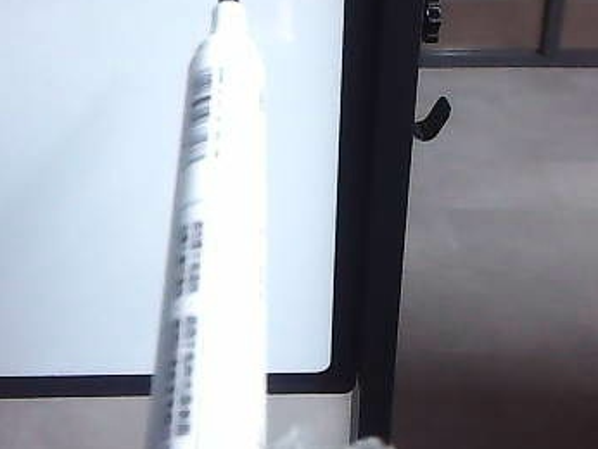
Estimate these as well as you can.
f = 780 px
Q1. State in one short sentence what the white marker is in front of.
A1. The white marker is in front of a pale board with a black border.

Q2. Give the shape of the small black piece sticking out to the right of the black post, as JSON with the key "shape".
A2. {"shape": "curved hook"}

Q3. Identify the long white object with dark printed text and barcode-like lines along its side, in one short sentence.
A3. It is a marker pen.

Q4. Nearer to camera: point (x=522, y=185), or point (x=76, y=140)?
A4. point (x=76, y=140)

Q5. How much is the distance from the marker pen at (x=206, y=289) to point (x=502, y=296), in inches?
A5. 69.2

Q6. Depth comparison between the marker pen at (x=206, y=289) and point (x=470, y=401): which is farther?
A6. point (x=470, y=401)

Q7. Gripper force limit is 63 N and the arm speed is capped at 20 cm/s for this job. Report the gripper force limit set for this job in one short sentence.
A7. The gripper force limit is 63 N.

